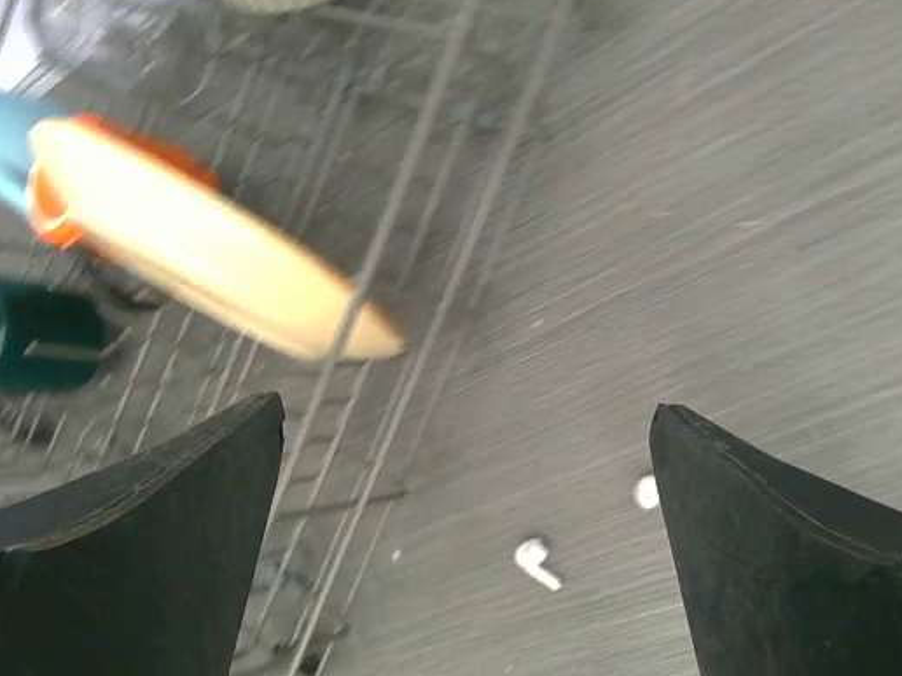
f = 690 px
<question>how far is the round beige plate at (149, 219) in front of gripper along the direction its pointing
Give it in millimetres. Say it as you would aloud.</question>
<answer>One hundred twenty-five millimetres.</answer>
<question>what sideways move puts the gripper in line with the round beige plate at (149, 219), in millimetres? Say it as you would aloud.</question>
<answer>Left by one hundred twenty-six millimetres.</answer>
